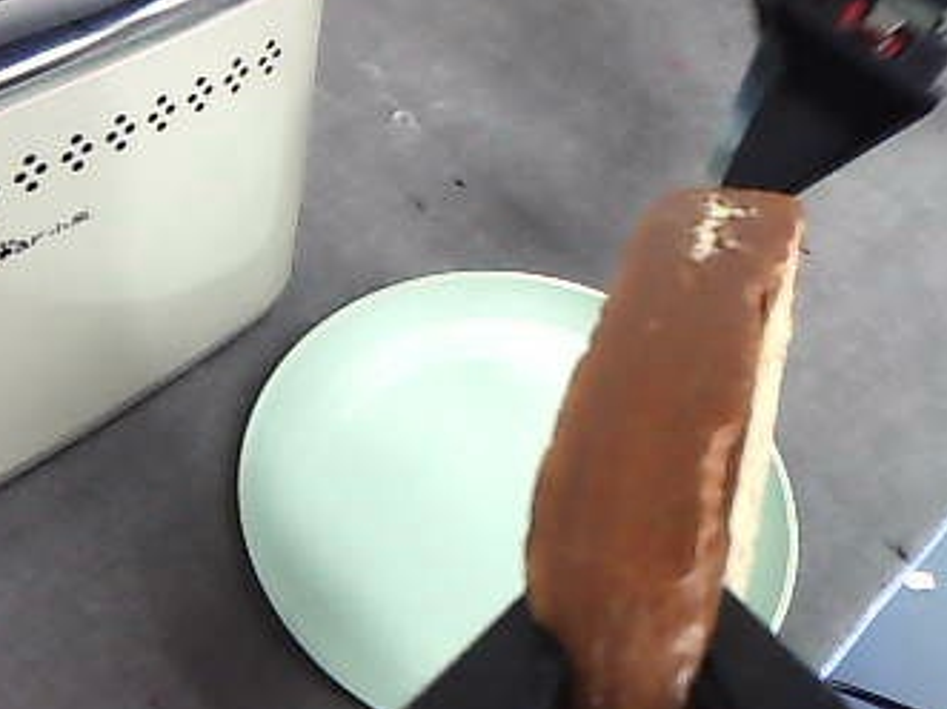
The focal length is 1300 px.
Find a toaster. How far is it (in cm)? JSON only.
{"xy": [4, 81], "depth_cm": 30.8}
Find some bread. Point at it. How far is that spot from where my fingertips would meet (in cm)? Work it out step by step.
Where the fingertips would meet: at (623, 603), depth: about 13.3 cm
Bread: at (656, 461), depth: about 10.2 cm
Forward = object depth - fingertip depth = 10.2 - 13.3 = -3.1 cm
Right of the fingertips: about 0.3 cm
Down from the fingertips: about -1.7 cm
Straight-line distance = sqrt(forward^2 + right^2 + down^2) = sqrt((-3.1)^2 + 0.3^2 + (-1.7)^2) = 3.5 cm
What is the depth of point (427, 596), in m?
0.45
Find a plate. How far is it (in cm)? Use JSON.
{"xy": [396, 438], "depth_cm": 48.1}
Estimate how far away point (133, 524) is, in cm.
44.0
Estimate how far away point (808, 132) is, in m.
0.45
